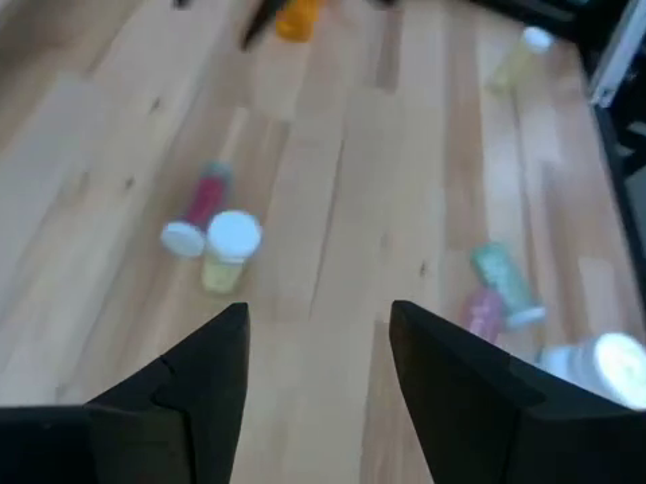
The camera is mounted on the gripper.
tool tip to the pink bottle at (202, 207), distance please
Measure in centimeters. approximately 18.2 cm
